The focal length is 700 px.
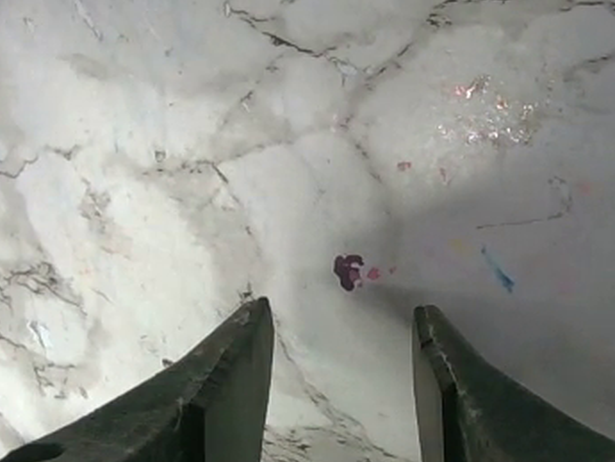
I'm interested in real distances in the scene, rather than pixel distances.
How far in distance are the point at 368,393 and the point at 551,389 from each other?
0.047 m

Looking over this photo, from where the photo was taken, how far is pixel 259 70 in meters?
0.155

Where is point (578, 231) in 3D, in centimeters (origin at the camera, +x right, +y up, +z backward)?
(4.9, 0.0, -12.3)

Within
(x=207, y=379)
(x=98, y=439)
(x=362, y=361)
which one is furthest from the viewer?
(x=362, y=361)

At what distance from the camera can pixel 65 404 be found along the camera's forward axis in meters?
0.260

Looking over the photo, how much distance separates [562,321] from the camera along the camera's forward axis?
131 millimetres

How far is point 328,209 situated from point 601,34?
69mm

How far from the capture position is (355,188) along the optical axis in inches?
5.92

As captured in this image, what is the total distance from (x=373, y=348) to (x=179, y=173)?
0.067m

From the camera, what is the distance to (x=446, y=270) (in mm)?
143

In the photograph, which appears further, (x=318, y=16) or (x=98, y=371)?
(x=98, y=371)

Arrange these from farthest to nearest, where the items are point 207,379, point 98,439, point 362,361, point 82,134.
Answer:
point 82,134 → point 362,361 → point 207,379 → point 98,439

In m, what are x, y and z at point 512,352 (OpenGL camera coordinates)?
(0.042, -0.025, -0.140)

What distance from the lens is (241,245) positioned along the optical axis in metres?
0.177

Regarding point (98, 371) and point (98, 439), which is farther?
point (98, 371)

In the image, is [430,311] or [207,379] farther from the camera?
[430,311]

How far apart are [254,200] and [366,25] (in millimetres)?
53

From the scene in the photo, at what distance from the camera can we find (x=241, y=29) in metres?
0.155

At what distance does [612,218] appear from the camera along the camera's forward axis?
11.9 cm

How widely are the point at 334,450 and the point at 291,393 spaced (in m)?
0.018

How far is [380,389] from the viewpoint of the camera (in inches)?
6.50

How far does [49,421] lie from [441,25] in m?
0.218

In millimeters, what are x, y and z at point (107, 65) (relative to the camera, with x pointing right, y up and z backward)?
(-51, 43, -185)
